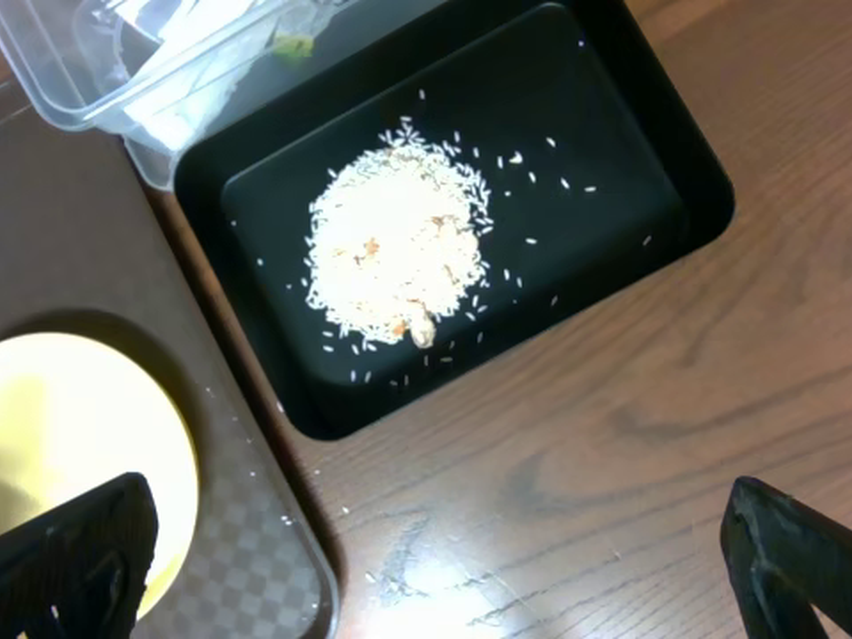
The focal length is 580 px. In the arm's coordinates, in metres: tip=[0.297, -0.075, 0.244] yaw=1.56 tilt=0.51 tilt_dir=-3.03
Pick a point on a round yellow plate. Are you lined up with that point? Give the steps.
Round yellow plate: pixel (52, 418)
Spot straight below the gripper: (461, 407)
Gap right in the picture: about -0.259 m
Gap up in the picture: about -0.011 m
Picture right, in the arm's axes = (cos(yaw), sin(yaw)) = (cos(1.56), sin(1.56)) = (0.011, 1.000)
Picture up, in the arm's axes = (-sin(yaw), cos(yaw)) = (-1.000, 0.011)
Move = gap right * picture right + gap up * picture up = -0.259 * (0.011, 1.000) + (-0.011) * (-1.000, 0.011) = (0.008, -0.259) m
Target = tip + move = (0.297, -0.075) + (0.008, -0.259) = (0.305, -0.334) m
Length of the move = sqrt(0.008^2 + (-0.259)^2) = 0.259 m
Lined up (within 0.02 m)? 0.259 >= 0.02, so no
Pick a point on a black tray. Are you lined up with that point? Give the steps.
Black tray: pixel (533, 71)
Spot straight below the gripper: (461, 407)
Gap right in the picture: about 0.043 m
Gap up in the picture: about 0.204 m
Picture right, in the arm's axes = (cos(yaw), sin(yaw)) = (cos(1.56), sin(1.56)) = (0.011, 1.000)
Picture up, in the arm's axes = (-sin(yaw), cos(yaw)) = (-1.000, 0.011)
Move = gap right * picture right + gap up * picture up = 0.043 * (0.011, 1.000) + 0.204 * (-1.000, 0.011) = (-0.204, 0.045) m
Target = tip + move = (0.297, -0.075) + (-0.204, 0.045) = (0.093, -0.030) m
Length of the move = sqrt((-0.204)^2 + 0.045^2) = 0.209 m
Lined up (within 0.02 m)? 0.209 >= 0.02, so no
